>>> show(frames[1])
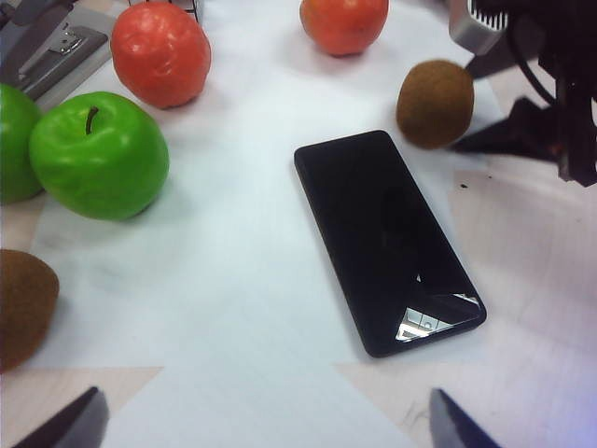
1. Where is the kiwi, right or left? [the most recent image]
Right
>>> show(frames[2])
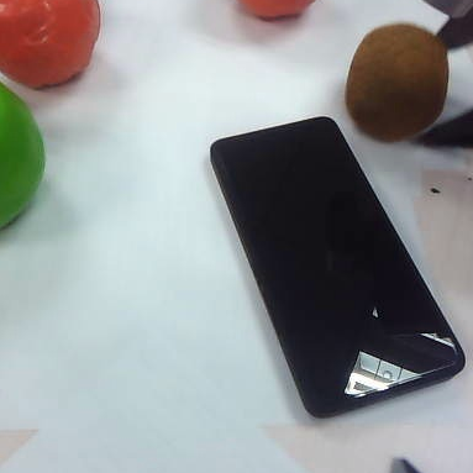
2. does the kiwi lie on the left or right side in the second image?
Right
